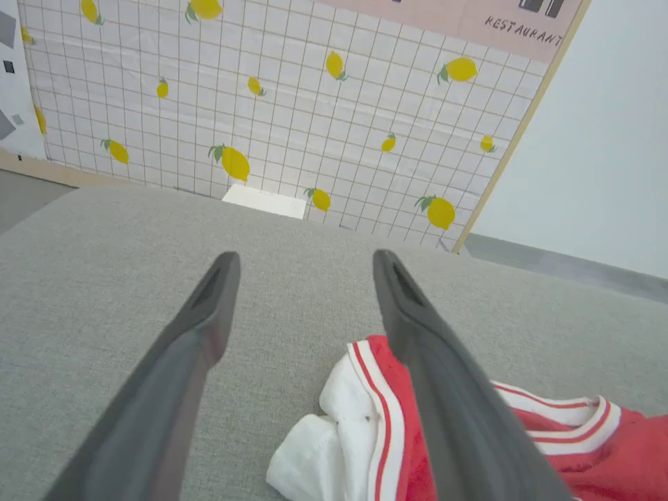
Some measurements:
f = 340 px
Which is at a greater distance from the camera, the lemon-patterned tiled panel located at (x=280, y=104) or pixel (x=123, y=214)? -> The lemon-patterned tiled panel located at (x=280, y=104).
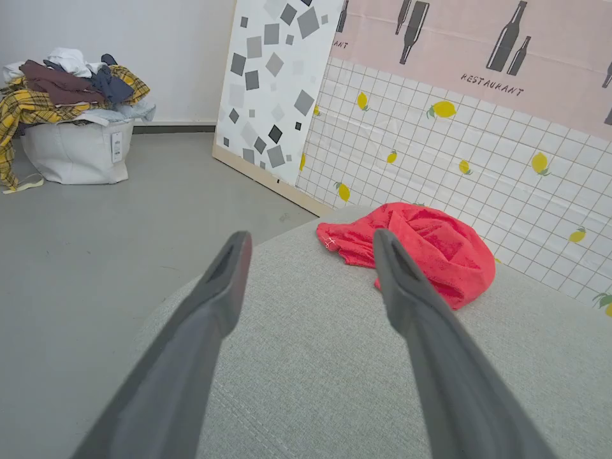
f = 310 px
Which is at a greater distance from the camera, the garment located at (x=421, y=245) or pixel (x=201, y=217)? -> Pixel (x=201, y=217).
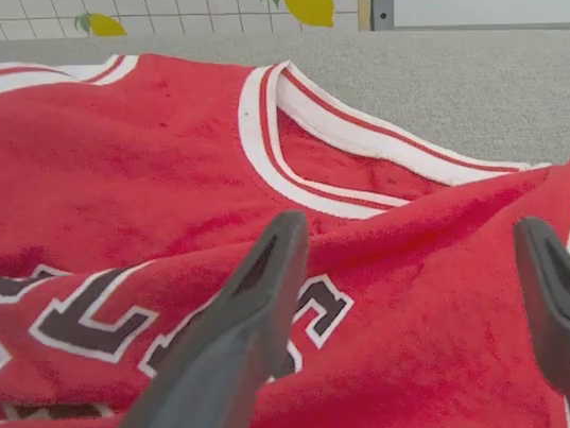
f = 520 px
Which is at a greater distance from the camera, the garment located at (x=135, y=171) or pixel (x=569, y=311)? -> The garment located at (x=135, y=171).
